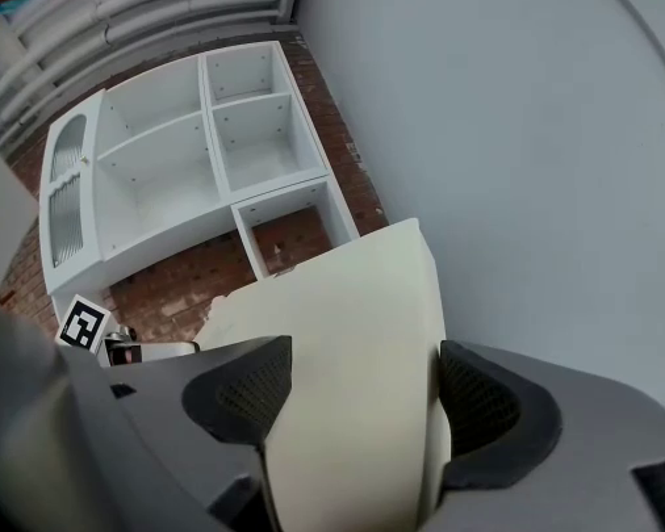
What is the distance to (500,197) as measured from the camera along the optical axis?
1.296 feet

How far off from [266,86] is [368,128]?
53.6 centimetres

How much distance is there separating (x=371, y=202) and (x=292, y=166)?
409 mm

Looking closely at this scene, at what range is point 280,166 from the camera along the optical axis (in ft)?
2.488

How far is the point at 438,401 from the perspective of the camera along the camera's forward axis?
0.244 feet

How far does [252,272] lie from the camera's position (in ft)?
2.600

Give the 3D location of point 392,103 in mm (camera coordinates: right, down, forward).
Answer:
(203, -601, 569)

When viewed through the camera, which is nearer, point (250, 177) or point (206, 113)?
point (206, 113)

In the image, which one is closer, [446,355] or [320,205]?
[446,355]

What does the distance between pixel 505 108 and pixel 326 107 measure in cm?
90.9

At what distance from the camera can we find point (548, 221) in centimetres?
29.5

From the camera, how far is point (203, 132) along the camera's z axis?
53.9 cm

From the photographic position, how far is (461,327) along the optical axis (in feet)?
2.489

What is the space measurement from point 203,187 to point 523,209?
1057 mm

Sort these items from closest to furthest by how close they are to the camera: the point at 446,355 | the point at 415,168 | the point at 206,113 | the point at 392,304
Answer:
the point at 446,355 < the point at 392,304 < the point at 206,113 < the point at 415,168

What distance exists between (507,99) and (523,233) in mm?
341

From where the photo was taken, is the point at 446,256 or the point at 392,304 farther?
the point at 446,256

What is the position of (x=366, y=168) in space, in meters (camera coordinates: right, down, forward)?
(0.162, -0.495, 0.927)

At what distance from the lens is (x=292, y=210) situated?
73.0cm

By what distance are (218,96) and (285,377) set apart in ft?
3.647

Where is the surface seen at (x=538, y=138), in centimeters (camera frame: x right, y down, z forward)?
(43.2, -26.8, 23.4)

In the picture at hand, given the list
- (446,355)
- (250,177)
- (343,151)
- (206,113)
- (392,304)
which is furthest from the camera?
(343,151)

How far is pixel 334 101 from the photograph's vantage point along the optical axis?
0.897 meters
